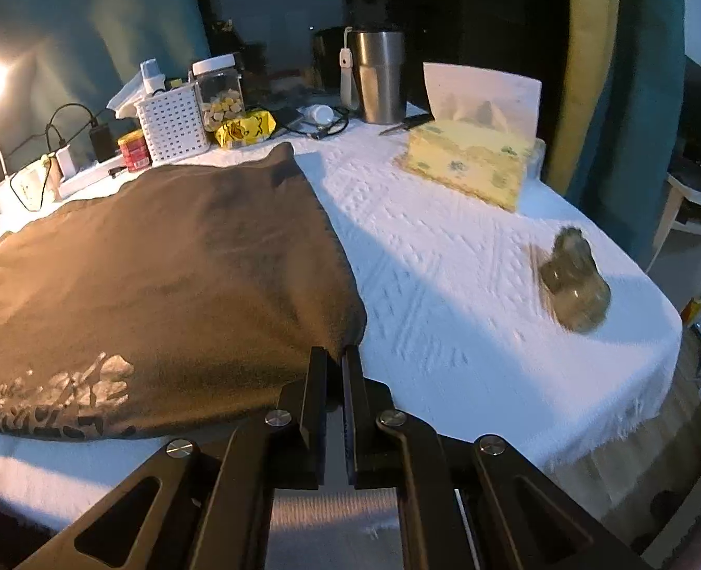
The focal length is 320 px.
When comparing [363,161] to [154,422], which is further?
[363,161]

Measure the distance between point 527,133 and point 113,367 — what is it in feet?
1.20

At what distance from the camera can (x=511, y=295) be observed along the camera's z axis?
0.20 meters

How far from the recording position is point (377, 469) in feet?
0.22

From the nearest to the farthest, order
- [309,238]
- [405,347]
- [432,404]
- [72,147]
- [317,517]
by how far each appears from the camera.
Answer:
[317,517] < [432,404] < [405,347] < [309,238] < [72,147]

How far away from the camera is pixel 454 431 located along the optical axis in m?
0.14

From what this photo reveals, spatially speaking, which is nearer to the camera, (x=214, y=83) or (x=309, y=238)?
(x=309, y=238)

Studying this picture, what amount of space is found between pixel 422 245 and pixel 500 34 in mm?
656

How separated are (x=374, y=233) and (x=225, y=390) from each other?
0.16 meters

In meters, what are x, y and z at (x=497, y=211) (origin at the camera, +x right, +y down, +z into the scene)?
(0.135, -0.067, 0.271)

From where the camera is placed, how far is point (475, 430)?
0.457ft

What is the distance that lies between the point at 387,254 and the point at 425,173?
0.13 metres

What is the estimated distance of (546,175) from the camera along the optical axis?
60.0cm

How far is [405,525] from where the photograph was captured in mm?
51

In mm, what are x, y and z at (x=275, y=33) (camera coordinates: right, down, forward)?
(-138, -489, 476)

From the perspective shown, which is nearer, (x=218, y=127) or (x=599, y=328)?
(x=599, y=328)

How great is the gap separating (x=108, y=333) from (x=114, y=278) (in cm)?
5.7

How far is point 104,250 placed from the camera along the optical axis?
235mm

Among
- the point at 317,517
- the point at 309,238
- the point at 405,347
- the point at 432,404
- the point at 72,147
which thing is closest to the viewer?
the point at 317,517

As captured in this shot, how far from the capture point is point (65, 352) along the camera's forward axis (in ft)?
0.53

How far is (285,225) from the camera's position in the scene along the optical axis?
240 millimetres

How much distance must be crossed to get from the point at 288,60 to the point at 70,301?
61.1 cm

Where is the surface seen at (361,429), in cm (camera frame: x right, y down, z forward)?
(0.3, 3.7, 7.8)
